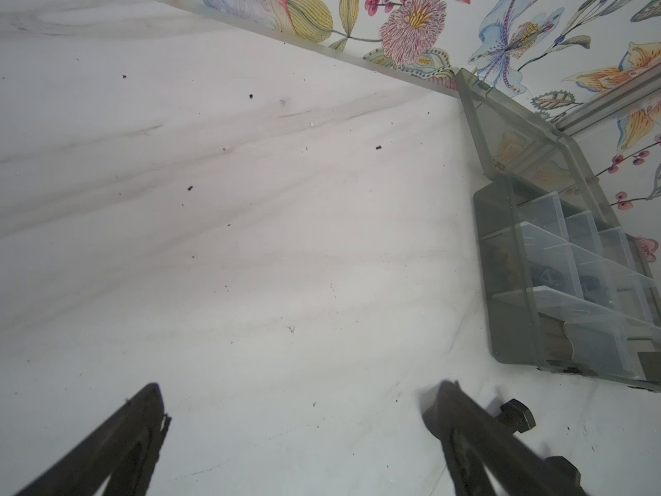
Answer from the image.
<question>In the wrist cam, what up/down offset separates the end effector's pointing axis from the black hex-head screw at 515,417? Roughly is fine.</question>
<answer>down: 157 mm</answer>
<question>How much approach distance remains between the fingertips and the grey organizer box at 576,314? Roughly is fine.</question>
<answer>182 mm</answer>
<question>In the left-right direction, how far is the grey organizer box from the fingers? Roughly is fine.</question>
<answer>right: 310 mm</answer>
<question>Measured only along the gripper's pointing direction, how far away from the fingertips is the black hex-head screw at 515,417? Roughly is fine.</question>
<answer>93 mm</answer>
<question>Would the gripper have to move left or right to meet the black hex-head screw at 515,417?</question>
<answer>right</answer>
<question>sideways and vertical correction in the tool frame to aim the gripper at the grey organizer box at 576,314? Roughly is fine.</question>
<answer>right: 310 mm and down: 122 mm</answer>
